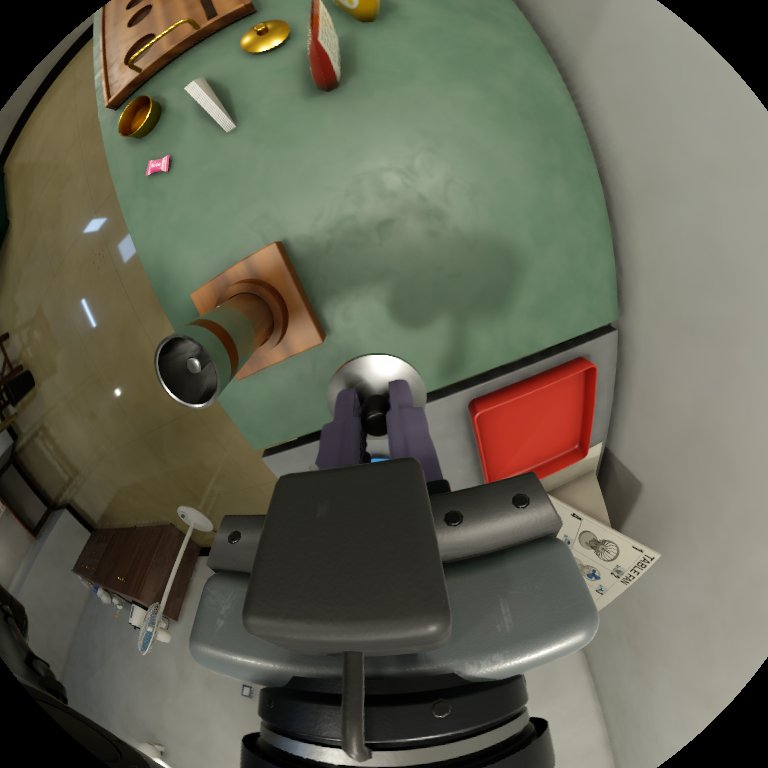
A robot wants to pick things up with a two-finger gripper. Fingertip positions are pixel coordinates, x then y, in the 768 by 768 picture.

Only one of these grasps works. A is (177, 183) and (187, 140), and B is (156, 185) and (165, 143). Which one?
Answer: B

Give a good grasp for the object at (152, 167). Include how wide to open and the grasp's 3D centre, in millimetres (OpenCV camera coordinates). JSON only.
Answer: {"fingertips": [[155, 183], [161, 149]], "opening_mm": 45, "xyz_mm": [-271, -261, 190]}

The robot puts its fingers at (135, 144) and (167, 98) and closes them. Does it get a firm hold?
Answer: Yes

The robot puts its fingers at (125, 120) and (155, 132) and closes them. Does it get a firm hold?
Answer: Yes

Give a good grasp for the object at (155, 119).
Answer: [[129, 146], [161, 93]]

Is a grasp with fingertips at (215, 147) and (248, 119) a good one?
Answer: No

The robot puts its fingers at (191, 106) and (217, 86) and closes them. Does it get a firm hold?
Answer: Yes

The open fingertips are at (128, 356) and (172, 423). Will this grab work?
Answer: No

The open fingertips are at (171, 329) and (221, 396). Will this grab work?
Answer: Yes

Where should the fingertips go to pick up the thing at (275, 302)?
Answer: [[180, 312], [230, 395]]

